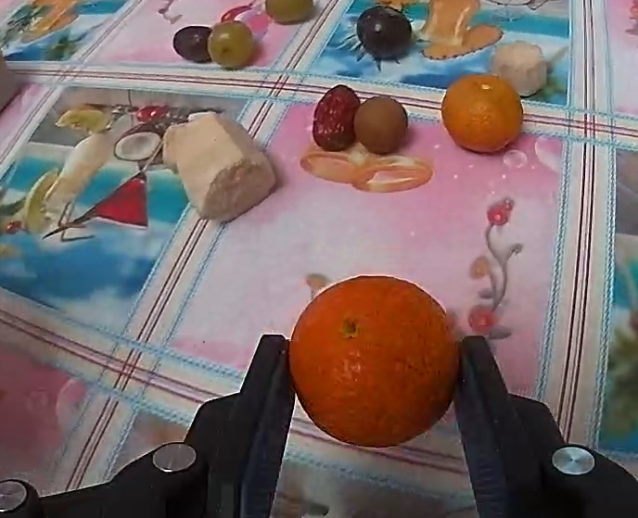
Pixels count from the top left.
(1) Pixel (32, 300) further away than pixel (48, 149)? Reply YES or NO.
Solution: NO
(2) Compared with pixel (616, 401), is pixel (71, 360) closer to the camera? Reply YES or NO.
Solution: NO
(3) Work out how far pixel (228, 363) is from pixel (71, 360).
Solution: approximately 6.3 cm
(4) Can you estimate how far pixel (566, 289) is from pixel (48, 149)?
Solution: approximately 25.1 cm
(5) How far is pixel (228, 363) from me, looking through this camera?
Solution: approximately 18.7 cm
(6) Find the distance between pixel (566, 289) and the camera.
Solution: approximately 18.0 cm
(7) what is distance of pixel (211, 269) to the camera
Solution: approximately 21.0 cm
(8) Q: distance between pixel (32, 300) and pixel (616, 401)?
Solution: approximately 21.9 cm
